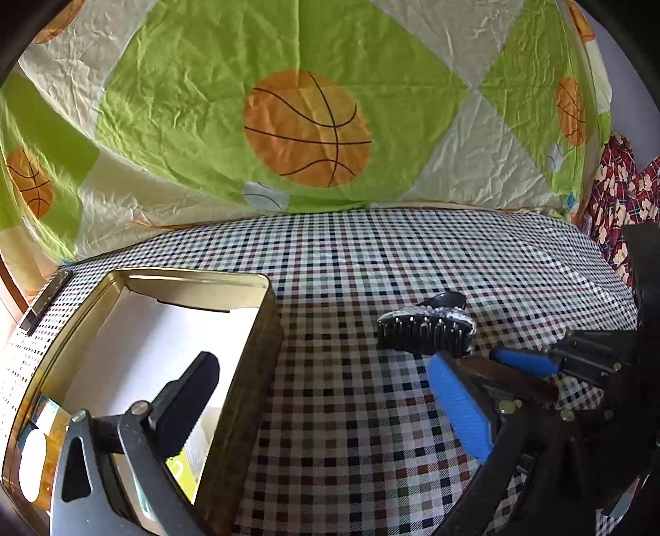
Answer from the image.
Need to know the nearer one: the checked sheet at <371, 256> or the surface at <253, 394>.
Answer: surface at <253, 394>
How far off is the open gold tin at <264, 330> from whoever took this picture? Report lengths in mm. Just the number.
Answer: 155
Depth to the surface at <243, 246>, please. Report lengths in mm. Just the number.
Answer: 305
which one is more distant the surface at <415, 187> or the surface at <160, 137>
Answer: surface at <415, 187>
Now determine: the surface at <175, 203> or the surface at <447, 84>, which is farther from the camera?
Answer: surface at <175, 203>
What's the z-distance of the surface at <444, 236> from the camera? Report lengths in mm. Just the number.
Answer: 307
